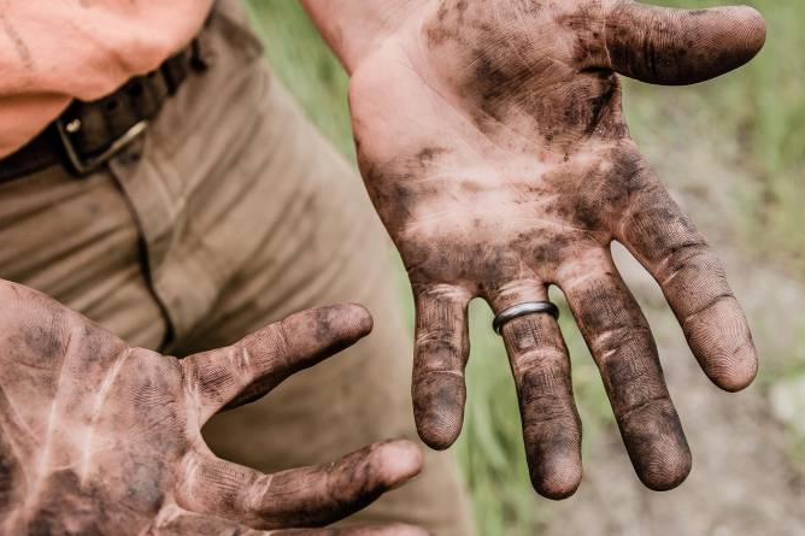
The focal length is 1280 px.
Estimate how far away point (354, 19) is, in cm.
60.3
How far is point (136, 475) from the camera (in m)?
0.48
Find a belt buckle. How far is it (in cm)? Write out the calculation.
Pixel: (101, 155)
Opposite edges: (65, 151), (150, 125)
Size in pixels = sqrt((150 - 65)**2 + (151 - 125)**2) = 89 px
Actual size ~ 3.8 cm
Distance = focal length * actual size / size in pixels = 1280 * 3.8 / 89 = 54.7 cm
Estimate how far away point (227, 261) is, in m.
0.61
